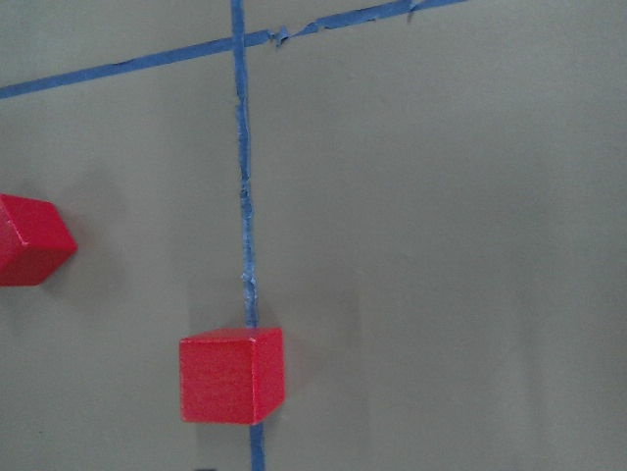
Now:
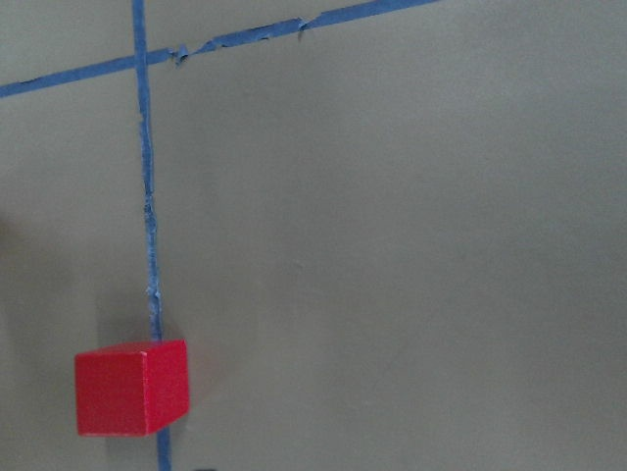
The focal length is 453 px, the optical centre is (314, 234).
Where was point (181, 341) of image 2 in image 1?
[278, 330]
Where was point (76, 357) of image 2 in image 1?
[181, 342]
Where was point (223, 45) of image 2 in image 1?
[326, 27]
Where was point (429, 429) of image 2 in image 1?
[545, 431]
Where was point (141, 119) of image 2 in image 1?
[238, 102]
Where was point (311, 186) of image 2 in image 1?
[418, 174]
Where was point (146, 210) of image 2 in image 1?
[242, 195]
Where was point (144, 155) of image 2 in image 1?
[241, 139]
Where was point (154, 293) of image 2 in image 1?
[249, 280]
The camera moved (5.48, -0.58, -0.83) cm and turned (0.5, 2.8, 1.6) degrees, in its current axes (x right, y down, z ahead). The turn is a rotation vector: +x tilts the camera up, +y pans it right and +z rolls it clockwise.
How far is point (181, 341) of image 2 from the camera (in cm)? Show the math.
Same point in image 1: (278, 330)
Lens distortion: small
Corrected for the turn = (278, 330) rotated by (-0.5, -2.8, -1.6) degrees = (258, 336)
Shift in x = 258 - 181 = 77 px
Pixels from centre = 258 - 314 = -56 px
Depth = (focal length × move right - pixels from centre × move ahead) / shift = (453 × 5.48 - (-56) × (-0.83)) / 77 = (2482.44 - 46.48) / 77 = 2435.96 / 77 = 31.6 cm
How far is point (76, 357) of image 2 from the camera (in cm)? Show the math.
Same point in image 1: (181, 342)
Lens distortion: small
Corrected for the turn = (181, 342) rotated by (-0.5, -2.8, -1.6) degrees = (159, 352)
Shift in x = 159 - 76 = 83 px
Pixels from centre = 159 - 314 = -155 px
Depth = (focal length × move right - pixels from centre × move ahead) / shift = (453 × 5.48 - (-155) × (-0.83)) / 83 = (2482.44 - 128.65) / 83 = 2353.79 / 83 = 28.4 cm
